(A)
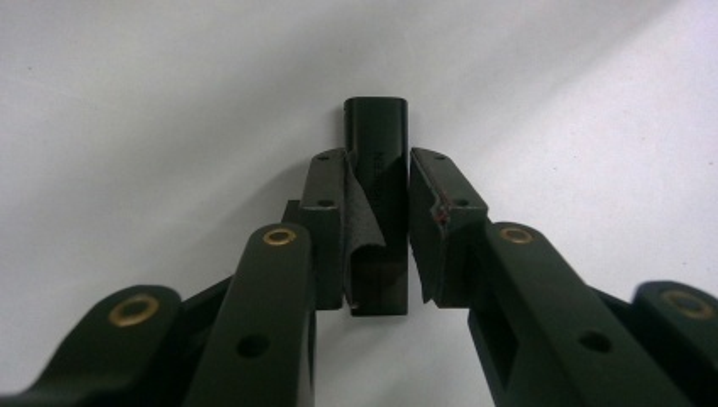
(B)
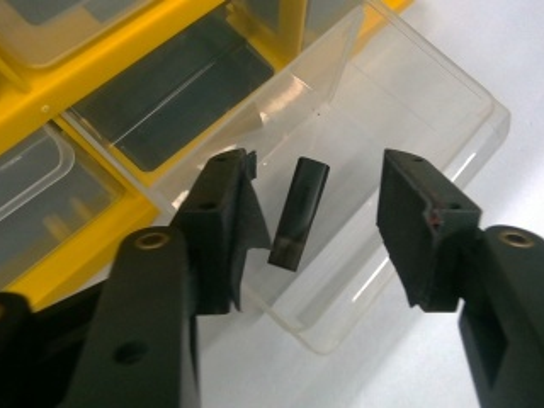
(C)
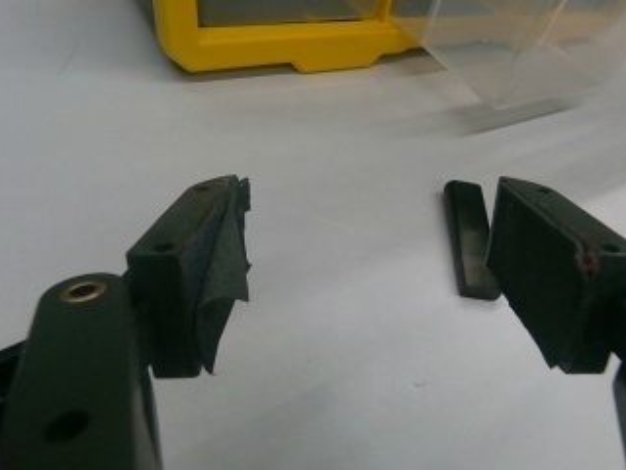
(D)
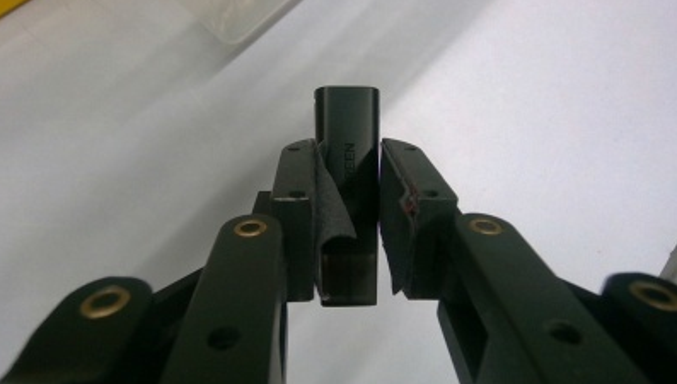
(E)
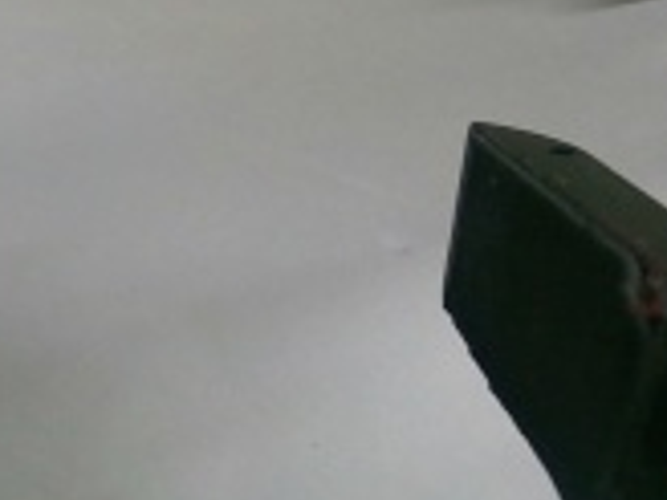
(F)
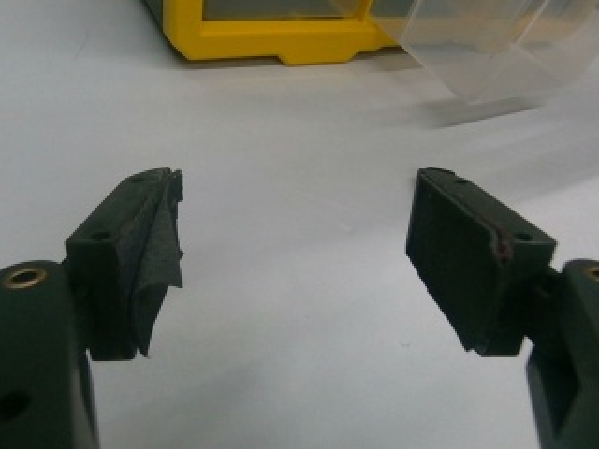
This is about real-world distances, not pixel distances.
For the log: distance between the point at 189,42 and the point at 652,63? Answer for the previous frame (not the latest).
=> It's about 133 mm.
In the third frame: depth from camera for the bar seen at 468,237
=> Its depth is about 179 mm.
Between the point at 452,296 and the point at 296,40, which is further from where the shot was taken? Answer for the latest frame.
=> The point at 296,40 is the more distant one.
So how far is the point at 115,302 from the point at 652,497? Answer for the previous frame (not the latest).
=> roughly 94 mm
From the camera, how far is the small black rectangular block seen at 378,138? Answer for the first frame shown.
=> 99 mm from the camera.
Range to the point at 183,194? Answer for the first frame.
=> Estimated at 108 mm.
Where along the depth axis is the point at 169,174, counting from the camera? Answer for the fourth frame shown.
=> Close to 156 mm.
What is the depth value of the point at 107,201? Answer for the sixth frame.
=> Maybe 87 mm.
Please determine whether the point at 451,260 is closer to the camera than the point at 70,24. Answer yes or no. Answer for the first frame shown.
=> yes
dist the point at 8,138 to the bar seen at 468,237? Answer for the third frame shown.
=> Close to 203 mm.
